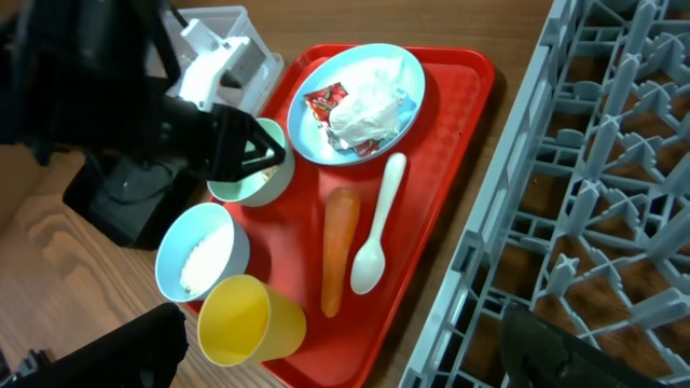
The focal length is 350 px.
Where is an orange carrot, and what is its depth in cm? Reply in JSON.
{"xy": [343, 204], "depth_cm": 36.0}
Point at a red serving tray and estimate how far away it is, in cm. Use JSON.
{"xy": [331, 362], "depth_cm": 32.7}
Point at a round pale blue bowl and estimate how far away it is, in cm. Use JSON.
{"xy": [307, 136], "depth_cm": 46.1}
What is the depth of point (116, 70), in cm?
22.7
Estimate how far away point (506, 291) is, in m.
0.291
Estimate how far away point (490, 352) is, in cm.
27.8
